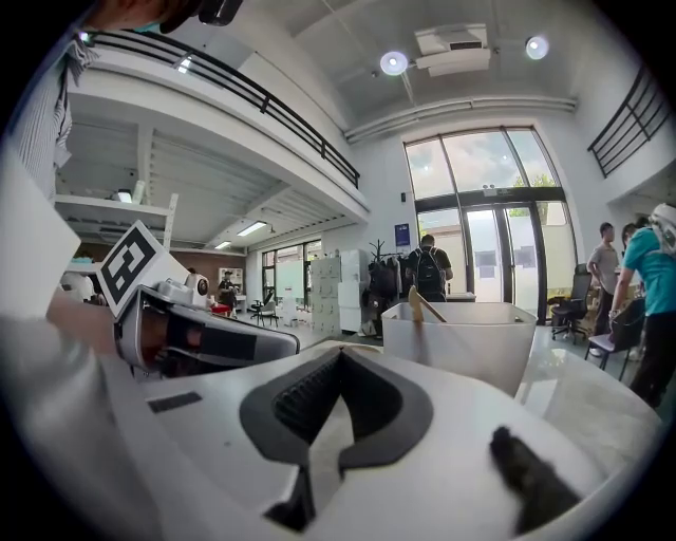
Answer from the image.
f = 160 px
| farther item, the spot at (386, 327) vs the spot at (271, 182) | The spot at (271, 182). |
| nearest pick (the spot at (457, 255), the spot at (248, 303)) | The spot at (457, 255). |
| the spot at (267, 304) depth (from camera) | 4.4 meters. |
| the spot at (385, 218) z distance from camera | 3.4 meters. |
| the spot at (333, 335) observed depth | 3.4 meters. |
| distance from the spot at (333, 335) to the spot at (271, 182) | 3.2 meters. |
